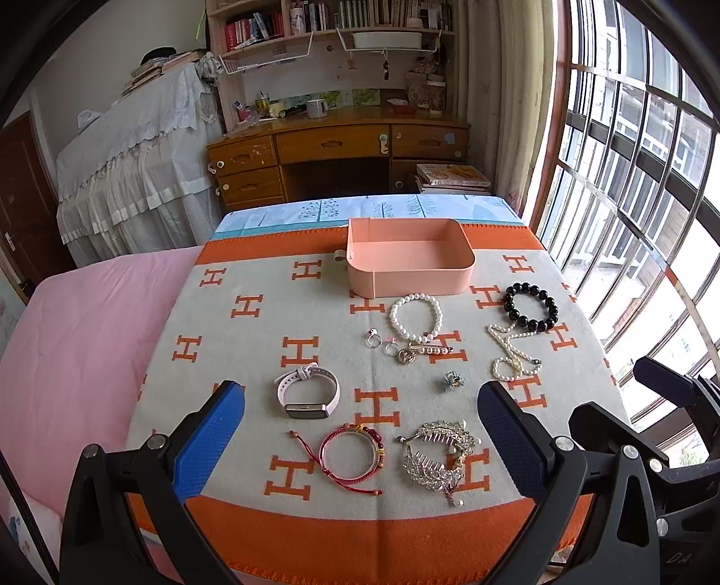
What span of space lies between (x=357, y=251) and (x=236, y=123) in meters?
1.36

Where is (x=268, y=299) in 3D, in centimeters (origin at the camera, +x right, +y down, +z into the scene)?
(-13.0, -0.9, 38.8)

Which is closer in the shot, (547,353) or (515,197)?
(547,353)

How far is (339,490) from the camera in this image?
0.22 m

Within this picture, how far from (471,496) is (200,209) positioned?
58.49 inches

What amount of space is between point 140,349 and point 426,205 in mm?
722

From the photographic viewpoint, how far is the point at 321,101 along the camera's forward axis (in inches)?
39.04

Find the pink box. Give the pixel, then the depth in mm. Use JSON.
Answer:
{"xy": [407, 257], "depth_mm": 424}

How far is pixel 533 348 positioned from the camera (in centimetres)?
30.0

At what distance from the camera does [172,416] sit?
267 mm

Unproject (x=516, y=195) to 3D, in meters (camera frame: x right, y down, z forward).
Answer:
(0.486, -0.336, 0.702)

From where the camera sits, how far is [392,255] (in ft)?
1.41

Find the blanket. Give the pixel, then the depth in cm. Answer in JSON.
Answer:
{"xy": [252, 342], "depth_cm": 33.8}

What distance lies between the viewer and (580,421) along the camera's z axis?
3.14 inches

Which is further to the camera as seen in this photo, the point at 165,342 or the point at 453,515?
the point at 165,342

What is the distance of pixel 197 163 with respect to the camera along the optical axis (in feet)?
3.50

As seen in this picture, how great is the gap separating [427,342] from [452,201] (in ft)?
1.24

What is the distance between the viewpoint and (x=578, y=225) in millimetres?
732

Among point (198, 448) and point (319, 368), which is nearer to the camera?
point (198, 448)
